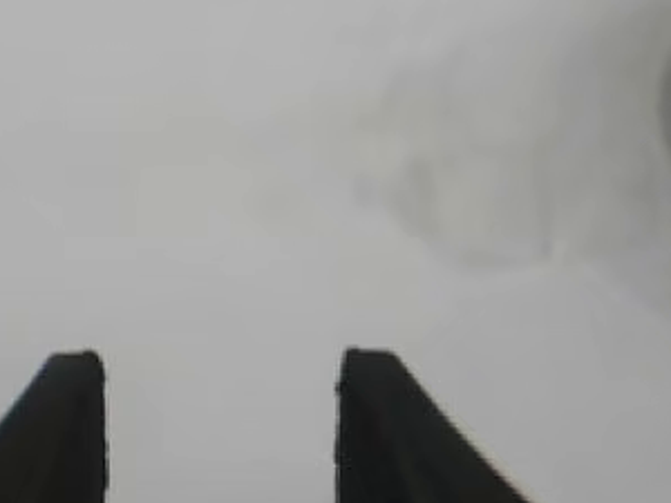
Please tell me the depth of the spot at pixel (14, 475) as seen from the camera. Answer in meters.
About 0.092 meters

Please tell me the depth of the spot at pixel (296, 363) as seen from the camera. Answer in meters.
About 0.351 meters

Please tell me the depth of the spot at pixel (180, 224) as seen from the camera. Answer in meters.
About 0.381 meters

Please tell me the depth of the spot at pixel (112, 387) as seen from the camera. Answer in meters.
About 0.343 meters

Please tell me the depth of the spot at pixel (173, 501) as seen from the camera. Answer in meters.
About 0.322 meters

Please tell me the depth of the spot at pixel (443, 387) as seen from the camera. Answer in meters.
About 0.348 meters

